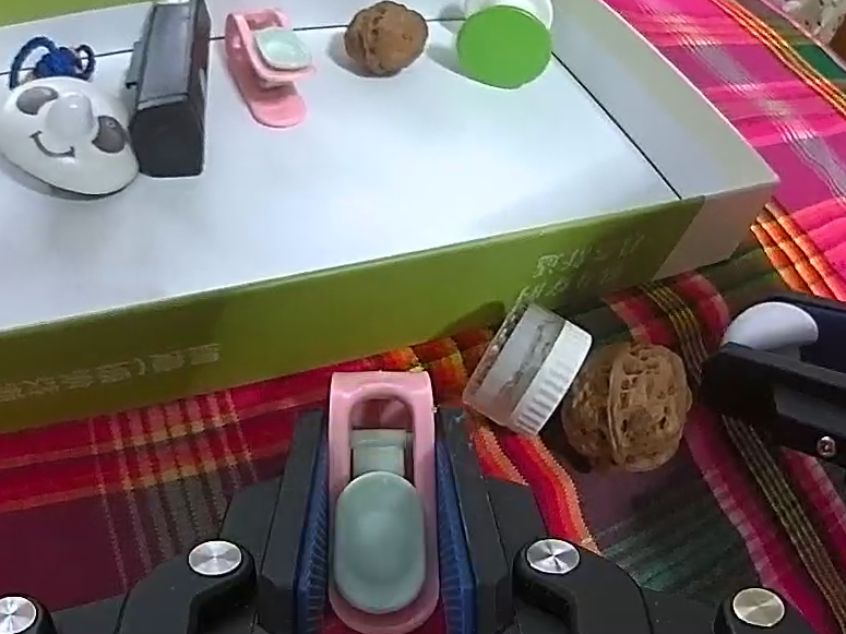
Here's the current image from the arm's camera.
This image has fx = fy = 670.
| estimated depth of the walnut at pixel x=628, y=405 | 0.128 metres. |
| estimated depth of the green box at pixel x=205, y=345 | 0.126 metres. |
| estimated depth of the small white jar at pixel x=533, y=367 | 0.130 metres. |
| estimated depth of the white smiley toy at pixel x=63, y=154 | 0.161 metres. |
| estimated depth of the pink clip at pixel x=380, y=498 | 0.098 metres. |
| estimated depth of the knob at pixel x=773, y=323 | 0.142 metres. |
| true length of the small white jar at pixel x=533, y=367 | 0.026 metres. |
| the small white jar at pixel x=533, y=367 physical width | 0.019 metres. |
